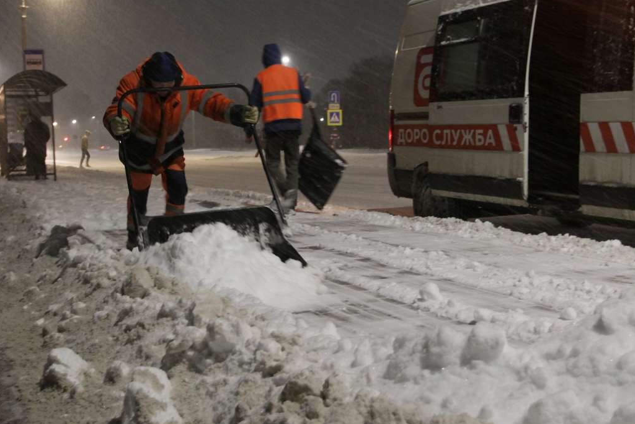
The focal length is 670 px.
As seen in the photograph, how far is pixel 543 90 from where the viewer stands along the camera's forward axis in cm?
706

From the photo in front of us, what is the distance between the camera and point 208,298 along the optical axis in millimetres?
3619

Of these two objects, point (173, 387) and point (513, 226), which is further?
point (513, 226)

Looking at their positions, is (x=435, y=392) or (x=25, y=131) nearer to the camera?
(x=435, y=392)

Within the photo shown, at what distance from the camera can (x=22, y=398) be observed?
3.21 meters

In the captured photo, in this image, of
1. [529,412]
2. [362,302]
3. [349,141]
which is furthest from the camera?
[349,141]

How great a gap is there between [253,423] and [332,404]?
319 millimetres

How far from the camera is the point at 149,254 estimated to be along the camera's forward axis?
15.2ft

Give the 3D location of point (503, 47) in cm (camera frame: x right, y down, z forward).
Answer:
(183, -161, 660)

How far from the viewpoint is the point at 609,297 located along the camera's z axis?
156 inches

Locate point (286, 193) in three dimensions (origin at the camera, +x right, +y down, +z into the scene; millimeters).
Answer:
(-377, -221, 8226)

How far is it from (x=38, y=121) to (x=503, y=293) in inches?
658

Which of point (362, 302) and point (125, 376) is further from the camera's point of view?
point (362, 302)

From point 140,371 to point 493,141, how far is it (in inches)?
187

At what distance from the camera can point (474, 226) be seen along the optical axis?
6.68 metres

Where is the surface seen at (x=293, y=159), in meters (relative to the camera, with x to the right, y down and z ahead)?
(-0.29, -0.63, 8.13)

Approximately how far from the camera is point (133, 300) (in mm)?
3968

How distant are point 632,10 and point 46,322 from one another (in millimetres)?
4984

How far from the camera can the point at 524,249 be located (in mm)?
5627

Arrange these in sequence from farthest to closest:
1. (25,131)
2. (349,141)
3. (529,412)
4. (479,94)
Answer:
(349,141) > (25,131) > (479,94) > (529,412)

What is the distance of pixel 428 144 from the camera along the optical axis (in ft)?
24.9

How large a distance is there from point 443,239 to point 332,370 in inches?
144

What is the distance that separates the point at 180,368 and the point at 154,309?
2.40 feet
